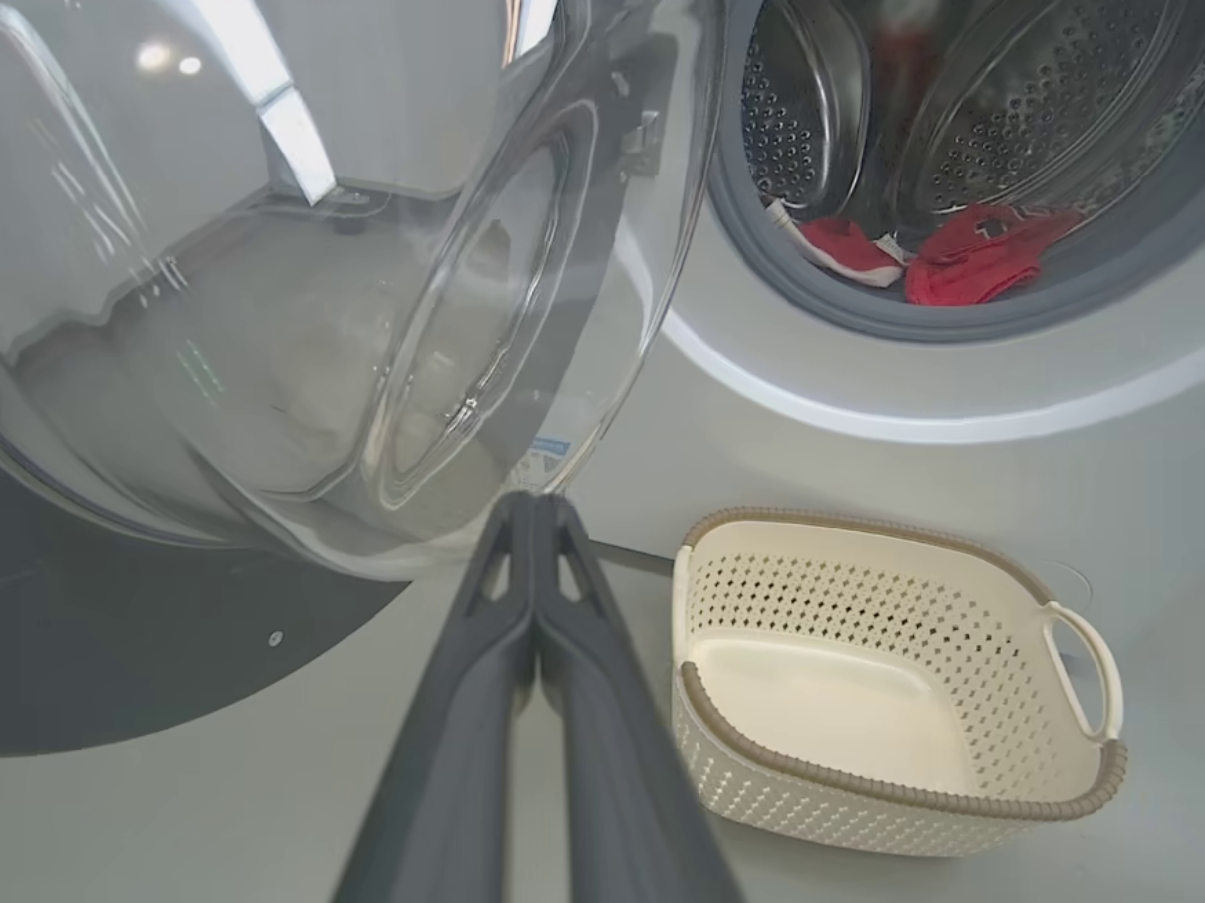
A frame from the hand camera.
**If arms enter from the left and right edges of the photo and the nearer arm always does the grasp, should the right arm take the basket at [887, 732]?**
Yes

**Would the basket at [887, 732] mostly fit inside a crop of the image's left half?**
No

